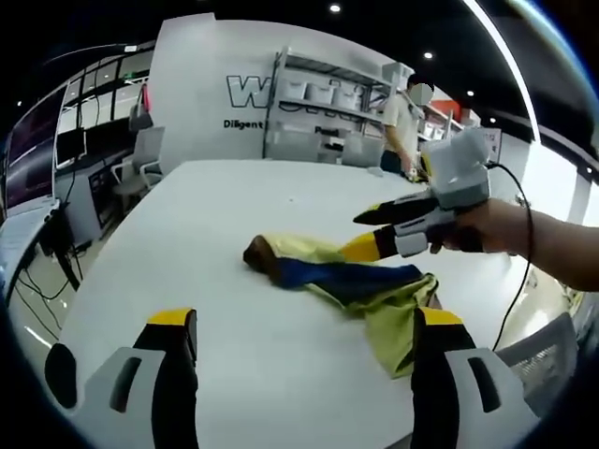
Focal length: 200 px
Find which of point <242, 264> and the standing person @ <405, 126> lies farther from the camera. the standing person @ <405, 126>
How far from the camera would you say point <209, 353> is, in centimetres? approximately 17.1 centimetres
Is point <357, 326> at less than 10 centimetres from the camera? nope
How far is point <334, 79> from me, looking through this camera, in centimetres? approximately 236.6 centimetres
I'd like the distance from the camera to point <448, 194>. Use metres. approximately 0.148 metres
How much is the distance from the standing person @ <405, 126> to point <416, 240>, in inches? approximately 58.9 inches
